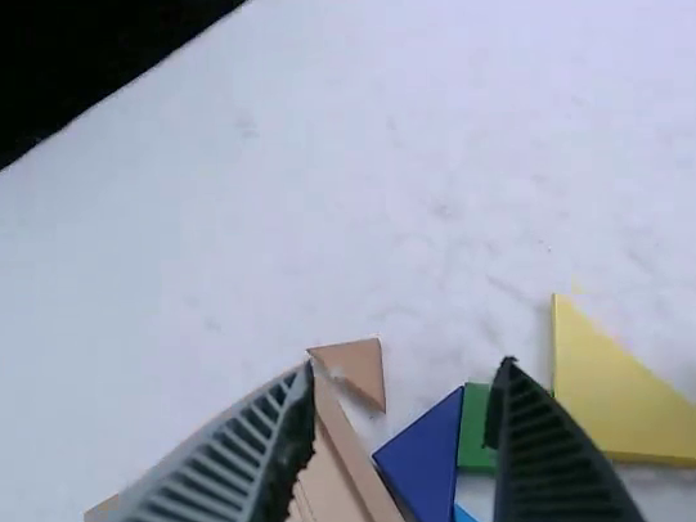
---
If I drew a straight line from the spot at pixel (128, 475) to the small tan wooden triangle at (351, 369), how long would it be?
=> About 4.6 inches.
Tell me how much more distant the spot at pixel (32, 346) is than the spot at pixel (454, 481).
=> About 4.0 inches.
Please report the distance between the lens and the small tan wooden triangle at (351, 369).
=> About 10.8 inches.
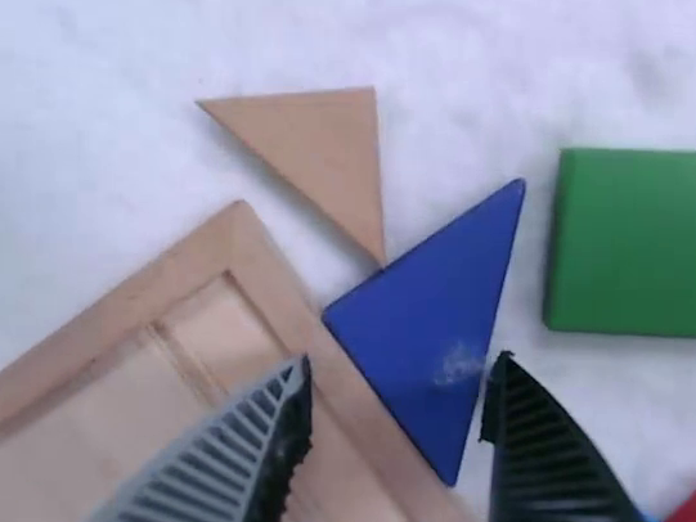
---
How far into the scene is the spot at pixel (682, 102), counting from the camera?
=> About 4.8 inches.
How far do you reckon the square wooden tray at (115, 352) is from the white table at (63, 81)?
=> About 2.7 inches.
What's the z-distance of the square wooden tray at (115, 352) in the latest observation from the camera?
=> About 5.9 inches.
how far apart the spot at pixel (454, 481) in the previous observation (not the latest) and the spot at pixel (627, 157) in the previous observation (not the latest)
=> About 7.4 inches.
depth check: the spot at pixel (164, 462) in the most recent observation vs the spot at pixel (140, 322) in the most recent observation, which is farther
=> The spot at pixel (140, 322) in the most recent observation.
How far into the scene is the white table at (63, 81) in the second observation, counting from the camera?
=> About 5.7 inches.
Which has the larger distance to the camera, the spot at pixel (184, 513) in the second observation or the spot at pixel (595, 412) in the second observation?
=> The spot at pixel (595, 412) in the second observation.
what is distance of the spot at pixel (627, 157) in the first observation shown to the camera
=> About 11.9 inches.
